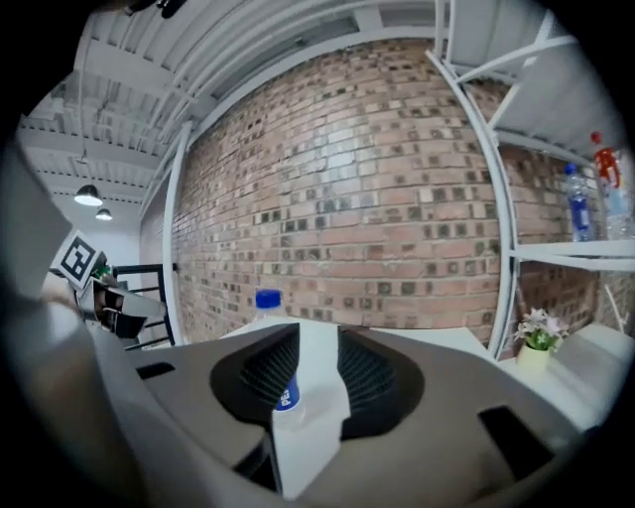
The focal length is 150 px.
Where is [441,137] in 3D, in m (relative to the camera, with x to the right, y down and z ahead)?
(0.444, -0.414, 0.373)

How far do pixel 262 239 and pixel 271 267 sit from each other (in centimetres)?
14.2

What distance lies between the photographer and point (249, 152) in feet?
2.465

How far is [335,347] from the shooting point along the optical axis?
1.301ft

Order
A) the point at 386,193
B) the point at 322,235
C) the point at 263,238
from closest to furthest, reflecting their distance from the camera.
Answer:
1. the point at 386,193
2. the point at 322,235
3. the point at 263,238

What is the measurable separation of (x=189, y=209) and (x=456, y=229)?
6.018 ft

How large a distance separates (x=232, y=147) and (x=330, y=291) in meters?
1.120

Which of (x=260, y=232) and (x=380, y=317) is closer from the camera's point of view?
(x=380, y=317)

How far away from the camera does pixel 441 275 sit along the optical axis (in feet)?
1.317

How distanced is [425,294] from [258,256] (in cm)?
71.2

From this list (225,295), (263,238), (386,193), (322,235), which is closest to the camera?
(386,193)

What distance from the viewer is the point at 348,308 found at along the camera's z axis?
525 mm

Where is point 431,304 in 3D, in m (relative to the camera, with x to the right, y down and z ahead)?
(0.371, 0.176, 0.412)

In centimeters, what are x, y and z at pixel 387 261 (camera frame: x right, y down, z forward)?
(22.8, 3.5, 47.2)

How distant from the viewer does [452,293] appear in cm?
38.3

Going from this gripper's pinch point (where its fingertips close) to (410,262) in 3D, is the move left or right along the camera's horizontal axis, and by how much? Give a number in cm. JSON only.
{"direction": "right", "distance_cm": 30.4}

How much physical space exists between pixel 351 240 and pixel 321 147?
421 mm

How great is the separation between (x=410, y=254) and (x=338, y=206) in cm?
30.0

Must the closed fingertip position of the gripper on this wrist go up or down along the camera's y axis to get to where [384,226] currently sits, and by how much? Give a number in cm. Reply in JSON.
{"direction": "up", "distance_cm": 13.5}

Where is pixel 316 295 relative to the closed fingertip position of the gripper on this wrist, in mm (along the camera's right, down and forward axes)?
(-5, 122, 471)

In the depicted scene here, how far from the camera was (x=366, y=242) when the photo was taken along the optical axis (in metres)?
0.500

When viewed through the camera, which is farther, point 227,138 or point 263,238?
point 227,138

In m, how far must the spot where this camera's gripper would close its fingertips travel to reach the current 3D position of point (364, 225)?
0.451

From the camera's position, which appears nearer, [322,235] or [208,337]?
[322,235]

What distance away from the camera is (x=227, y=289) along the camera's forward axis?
815mm

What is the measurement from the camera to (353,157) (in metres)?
0.511

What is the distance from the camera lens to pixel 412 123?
0.410 metres
